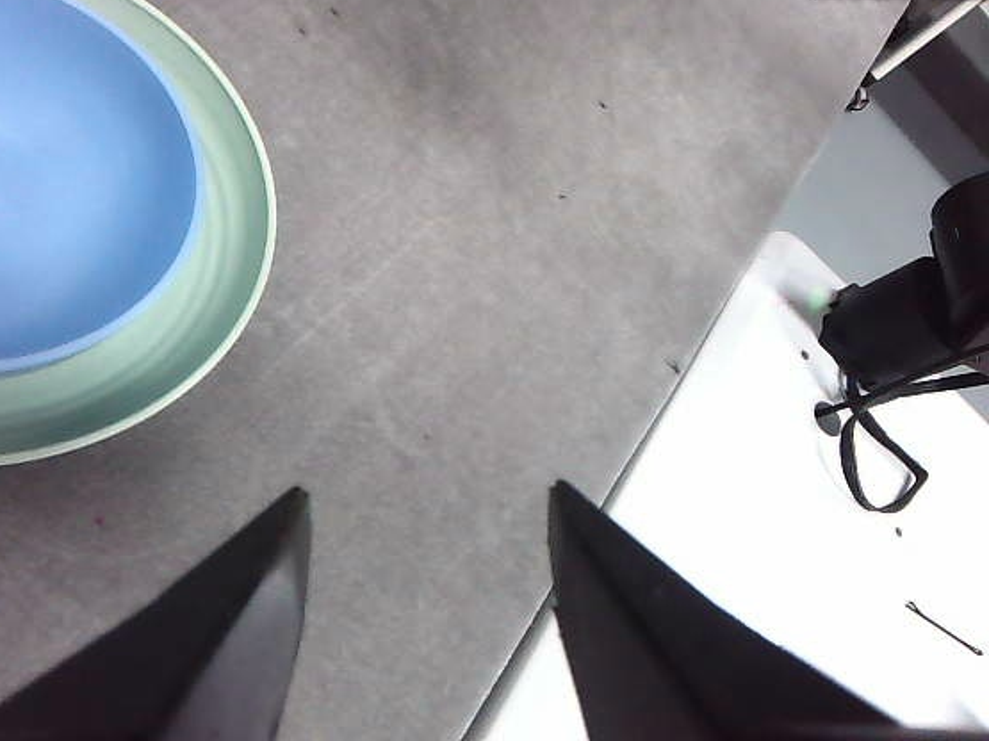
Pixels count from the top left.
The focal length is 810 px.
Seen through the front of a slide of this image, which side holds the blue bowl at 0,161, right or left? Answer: Left.
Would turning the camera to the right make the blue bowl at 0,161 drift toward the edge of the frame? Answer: Yes.
